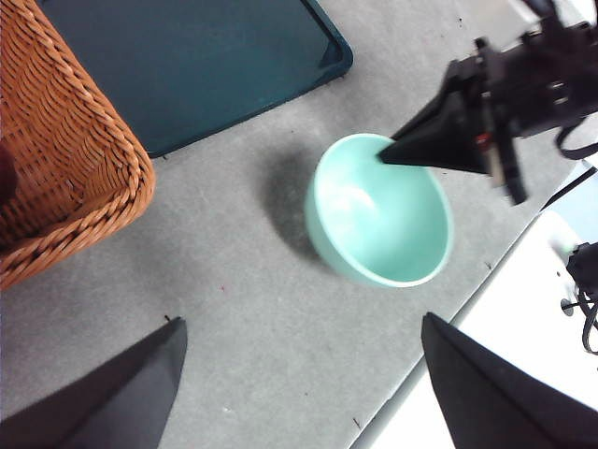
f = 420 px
what is distance of point (234,181) to the camera
(Unit: centimeters)
34.4 centimeters
In the actual world, point (582,350) is how far from point (78,58)? (Unit: centimeters)
55.0 centimeters
Estimate the distance between the camera and point (357,394). (Unit: centimeters)
32.6 centimeters
closer one? point (253,77) / point (537,85)
Point (537,85)
What distance separates point (400,188) from the camera? (Unit: centimeters)
36.6 centimeters
